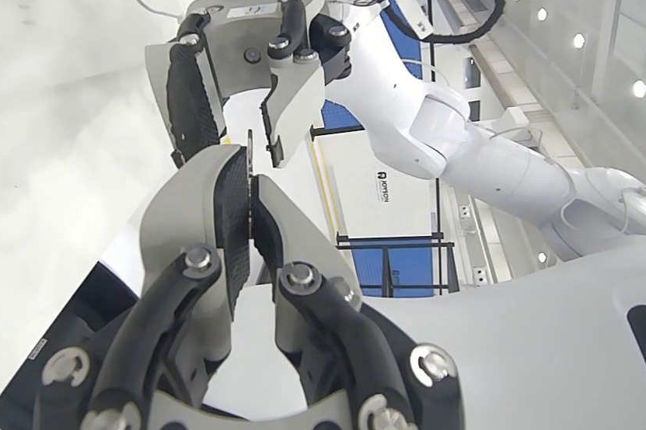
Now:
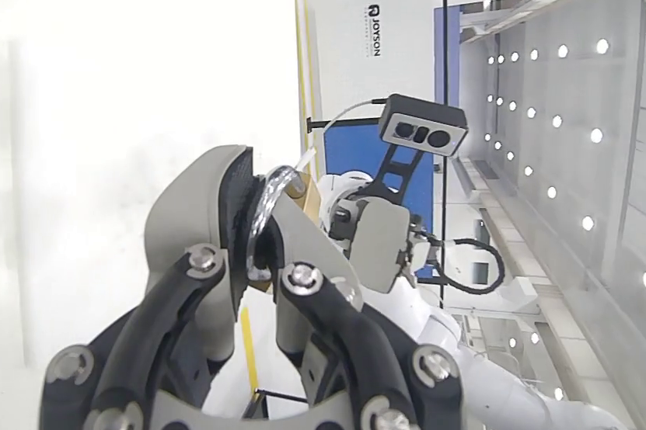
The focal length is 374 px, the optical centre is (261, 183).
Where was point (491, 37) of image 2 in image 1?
out of view
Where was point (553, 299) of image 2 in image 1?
[544, 123]
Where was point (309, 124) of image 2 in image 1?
out of view
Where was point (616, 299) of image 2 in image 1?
[607, 115]
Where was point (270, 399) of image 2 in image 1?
hidden
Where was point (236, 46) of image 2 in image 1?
out of view
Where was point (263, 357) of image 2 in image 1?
hidden
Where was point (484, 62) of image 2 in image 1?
out of view
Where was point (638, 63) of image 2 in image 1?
out of view
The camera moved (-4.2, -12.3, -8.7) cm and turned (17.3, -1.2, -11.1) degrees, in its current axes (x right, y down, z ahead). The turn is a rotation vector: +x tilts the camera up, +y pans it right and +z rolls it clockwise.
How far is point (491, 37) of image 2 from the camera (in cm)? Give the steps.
In image 1: out of view, so can't triangulate
Depth ≈ 597.8 cm
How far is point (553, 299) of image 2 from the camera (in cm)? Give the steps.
In image 1: (544, 123)
Lens distortion: too large to triangulate
Depth ≈ 508.6 cm
